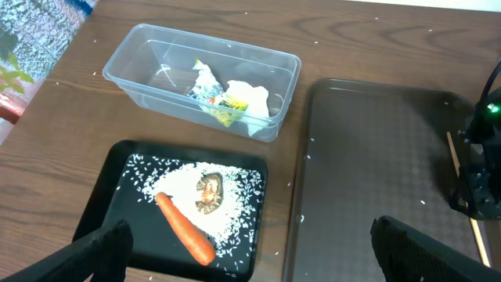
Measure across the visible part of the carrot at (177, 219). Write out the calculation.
Real size ~ 13.6 cm
Edges: (158, 194), (211, 262)
Size in the image = sqrt((211 - 158)**2 + (262 - 194)**2) = 86 px
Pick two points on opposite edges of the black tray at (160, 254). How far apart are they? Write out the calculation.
Real size ~ 27.0 cm
Edges: (90, 198), (260, 223)
Size in the image = sqrt((260 - 90)**2 + (223 - 198)**2) = 172 px
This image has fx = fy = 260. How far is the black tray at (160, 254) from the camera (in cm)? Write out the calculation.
Depth = focal length * real size / size in the image = 260 * 27.0 / 172 = 40.8 cm
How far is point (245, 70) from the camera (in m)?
0.478
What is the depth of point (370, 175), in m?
0.416
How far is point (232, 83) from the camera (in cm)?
48.9
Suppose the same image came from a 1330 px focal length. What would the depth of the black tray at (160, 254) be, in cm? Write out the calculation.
Depth = focal length * real size / size in the image = 1330 * 27.0 / 172 = 208.8 cm
